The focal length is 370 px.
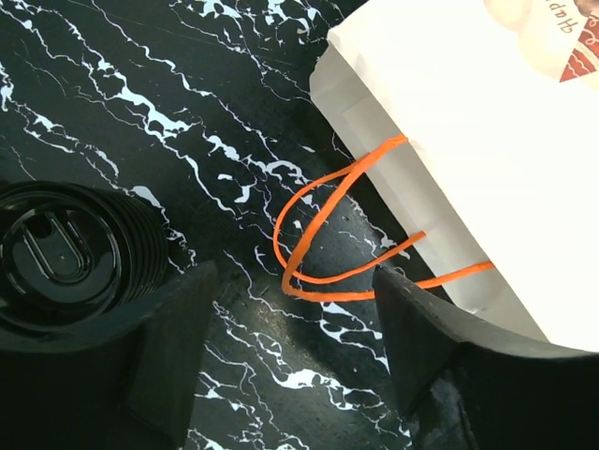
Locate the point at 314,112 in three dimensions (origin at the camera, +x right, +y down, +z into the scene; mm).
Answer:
(10, -91, 287)

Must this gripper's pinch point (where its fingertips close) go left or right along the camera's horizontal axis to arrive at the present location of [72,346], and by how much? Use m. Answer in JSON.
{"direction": "left", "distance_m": 0.038}

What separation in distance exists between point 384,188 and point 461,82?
12.4 cm

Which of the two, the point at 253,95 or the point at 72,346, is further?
the point at 253,95

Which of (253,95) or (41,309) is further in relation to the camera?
(253,95)

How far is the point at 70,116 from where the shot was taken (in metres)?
0.289

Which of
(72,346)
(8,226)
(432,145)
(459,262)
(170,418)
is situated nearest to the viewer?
(72,346)

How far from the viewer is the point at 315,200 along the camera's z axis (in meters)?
0.287

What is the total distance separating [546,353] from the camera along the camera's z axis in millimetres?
63

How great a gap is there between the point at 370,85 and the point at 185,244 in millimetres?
188

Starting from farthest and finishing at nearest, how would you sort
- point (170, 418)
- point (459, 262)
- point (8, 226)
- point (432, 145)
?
1. point (459, 262)
2. point (8, 226)
3. point (432, 145)
4. point (170, 418)

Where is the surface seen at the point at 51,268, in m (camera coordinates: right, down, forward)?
(-0.147, 0.024, 0.212)

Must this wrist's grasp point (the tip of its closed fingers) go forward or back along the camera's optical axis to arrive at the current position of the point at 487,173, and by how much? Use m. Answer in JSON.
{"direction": "forward", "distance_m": 0.020}

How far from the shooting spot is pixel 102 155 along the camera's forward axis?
0.289m

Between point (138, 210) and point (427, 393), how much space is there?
23.0 centimetres

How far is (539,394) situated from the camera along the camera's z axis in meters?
0.051

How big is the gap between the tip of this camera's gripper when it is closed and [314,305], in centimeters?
14.4

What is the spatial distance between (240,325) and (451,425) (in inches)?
9.04

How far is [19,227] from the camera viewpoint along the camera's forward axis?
0.666ft

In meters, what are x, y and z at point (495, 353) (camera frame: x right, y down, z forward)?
(0.033, 0.021, 0.061)

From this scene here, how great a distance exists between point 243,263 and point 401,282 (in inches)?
7.25

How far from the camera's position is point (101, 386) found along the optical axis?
62mm

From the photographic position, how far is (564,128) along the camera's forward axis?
169 millimetres

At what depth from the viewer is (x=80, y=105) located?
11.37 inches

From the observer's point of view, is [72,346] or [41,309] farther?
[41,309]

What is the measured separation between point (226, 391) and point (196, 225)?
0.133 meters

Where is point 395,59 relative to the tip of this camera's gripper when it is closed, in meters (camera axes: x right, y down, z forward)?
(0.046, -0.098, 0.020)
